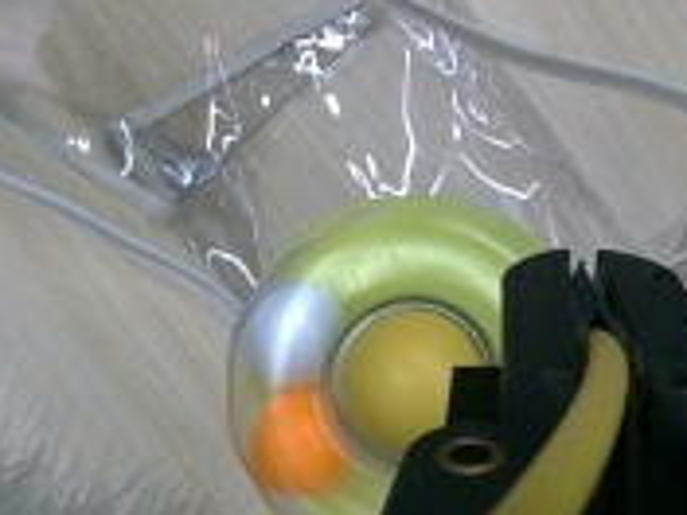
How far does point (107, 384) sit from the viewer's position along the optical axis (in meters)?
0.452

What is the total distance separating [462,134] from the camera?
1.585 ft

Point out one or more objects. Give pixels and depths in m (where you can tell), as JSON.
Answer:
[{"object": "pouch", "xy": [275, 56], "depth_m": 0.483}, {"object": "toy", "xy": [392, 368]}]

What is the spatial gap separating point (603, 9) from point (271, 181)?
8.89 inches

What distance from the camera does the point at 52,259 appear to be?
0.462 m

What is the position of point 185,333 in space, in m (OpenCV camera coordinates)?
(-0.078, 0.039, 0.457)

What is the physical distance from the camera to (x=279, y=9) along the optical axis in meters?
0.489

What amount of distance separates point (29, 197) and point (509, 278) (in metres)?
0.397

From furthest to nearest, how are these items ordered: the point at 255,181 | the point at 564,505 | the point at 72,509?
the point at 255,181
the point at 72,509
the point at 564,505

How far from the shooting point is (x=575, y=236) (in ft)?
1.560

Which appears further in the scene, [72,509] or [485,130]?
[485,130]

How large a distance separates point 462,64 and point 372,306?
354mm

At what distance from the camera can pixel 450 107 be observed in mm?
486

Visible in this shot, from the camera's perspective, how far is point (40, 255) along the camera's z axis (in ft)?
1.516

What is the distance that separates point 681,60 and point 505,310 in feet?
1.514

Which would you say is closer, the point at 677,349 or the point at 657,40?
the point at 677,349

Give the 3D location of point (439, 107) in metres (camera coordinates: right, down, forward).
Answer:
(0.056, -0.086, 0.485)

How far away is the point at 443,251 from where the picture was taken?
0.531ft
